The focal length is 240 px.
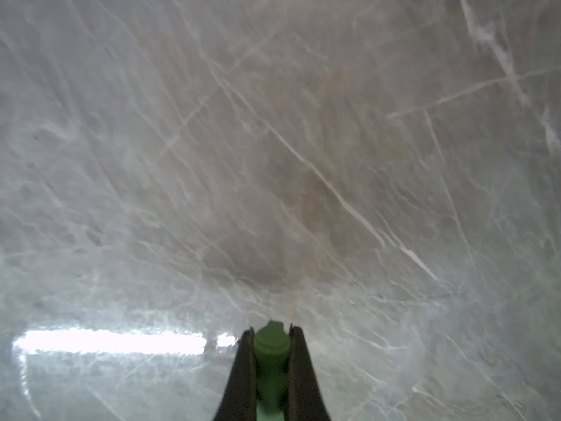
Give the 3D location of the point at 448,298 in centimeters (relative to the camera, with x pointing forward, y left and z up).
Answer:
(14.6, -9.8, -4.8)

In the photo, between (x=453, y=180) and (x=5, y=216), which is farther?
(x=453, y=180)

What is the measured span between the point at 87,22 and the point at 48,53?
0.02 m

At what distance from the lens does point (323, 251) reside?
12.4cm

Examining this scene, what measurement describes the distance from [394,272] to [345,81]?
96 mm

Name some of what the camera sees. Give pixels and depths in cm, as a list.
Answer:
- table (328, 146): 11.6 cm
- green pen (270, 349): 7.7 cm

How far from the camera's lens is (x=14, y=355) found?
0.325ft

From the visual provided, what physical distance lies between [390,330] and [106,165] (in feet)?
0.54

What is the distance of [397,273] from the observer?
5.33 inches

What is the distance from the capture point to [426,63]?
0.395ft

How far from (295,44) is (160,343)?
146 mm

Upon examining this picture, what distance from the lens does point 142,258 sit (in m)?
0.10

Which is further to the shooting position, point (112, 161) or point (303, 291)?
point (303, 291)

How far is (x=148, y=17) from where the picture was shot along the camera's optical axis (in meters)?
0.09

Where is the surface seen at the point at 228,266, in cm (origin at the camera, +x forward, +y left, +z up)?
(11.4, 2.6, -2.6)

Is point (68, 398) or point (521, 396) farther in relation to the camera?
point (521, 396)

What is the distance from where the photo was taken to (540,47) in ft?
0.43

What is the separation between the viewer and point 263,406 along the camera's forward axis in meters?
0.08
